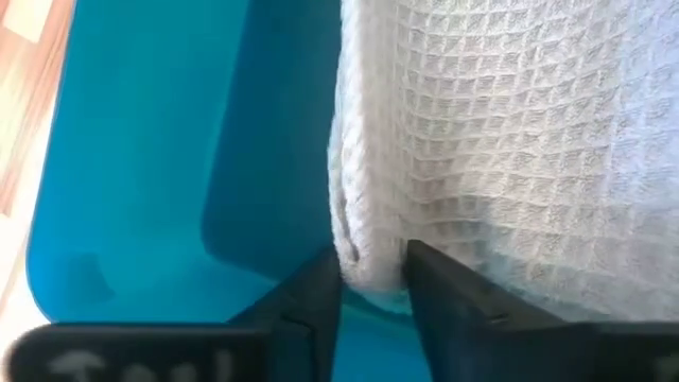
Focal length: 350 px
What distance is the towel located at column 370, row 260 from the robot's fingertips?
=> 0.014 meters
